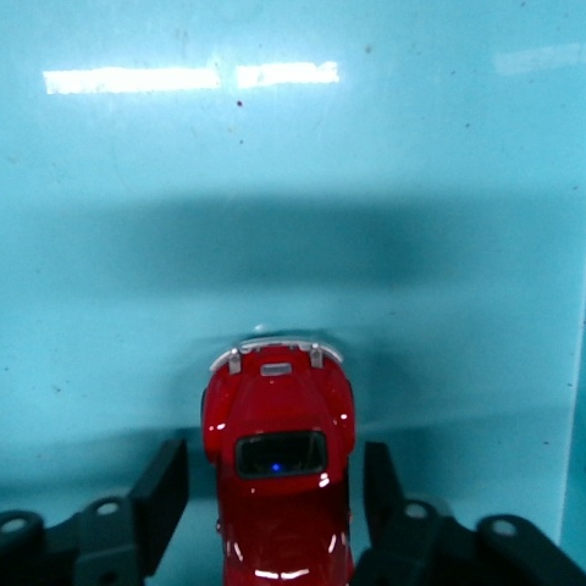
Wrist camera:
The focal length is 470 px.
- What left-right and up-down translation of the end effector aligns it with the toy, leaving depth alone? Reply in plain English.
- Shift it 0.1 in right and 0.9 in up.
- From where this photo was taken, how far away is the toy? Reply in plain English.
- The depth is 4.9 in.
